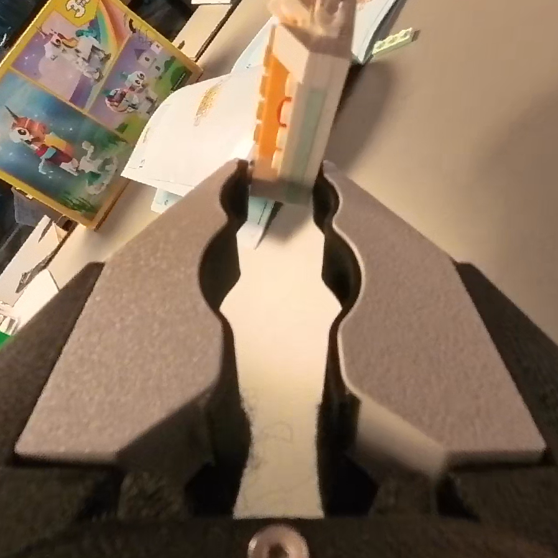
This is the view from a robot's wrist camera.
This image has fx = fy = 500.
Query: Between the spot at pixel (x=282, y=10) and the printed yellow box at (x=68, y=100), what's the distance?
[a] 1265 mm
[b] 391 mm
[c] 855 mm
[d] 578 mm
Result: b
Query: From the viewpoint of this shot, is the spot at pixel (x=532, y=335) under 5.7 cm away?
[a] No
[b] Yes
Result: a
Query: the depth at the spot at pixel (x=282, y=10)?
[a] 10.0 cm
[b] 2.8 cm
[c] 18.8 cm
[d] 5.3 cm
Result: a
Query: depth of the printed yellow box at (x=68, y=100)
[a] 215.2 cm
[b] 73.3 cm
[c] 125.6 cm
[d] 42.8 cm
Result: d
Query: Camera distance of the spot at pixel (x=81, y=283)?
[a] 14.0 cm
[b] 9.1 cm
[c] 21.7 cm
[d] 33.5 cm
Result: b
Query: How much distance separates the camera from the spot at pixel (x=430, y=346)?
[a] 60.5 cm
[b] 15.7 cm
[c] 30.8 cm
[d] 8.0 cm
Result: d
